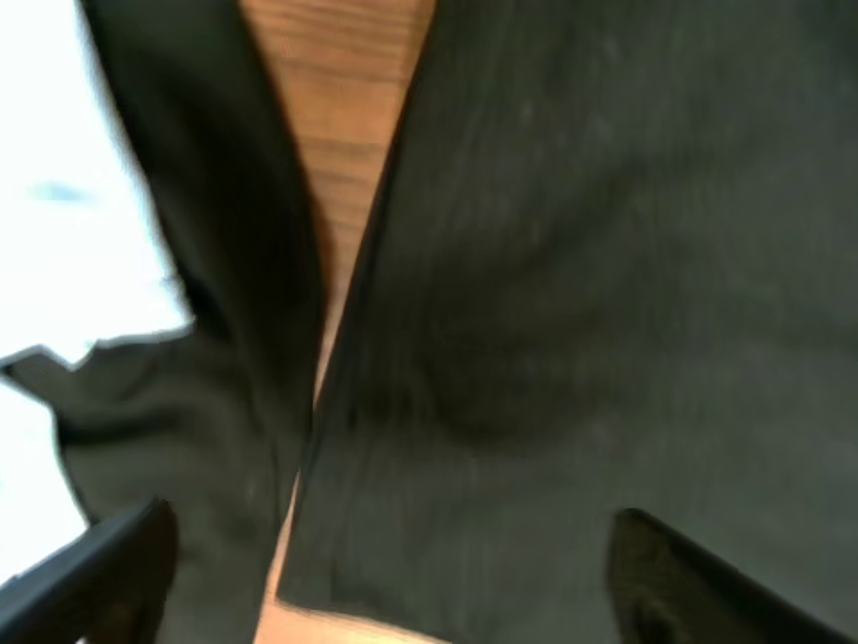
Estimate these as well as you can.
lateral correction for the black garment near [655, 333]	Right 3.0 inches
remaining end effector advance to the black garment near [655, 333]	3.1 inches
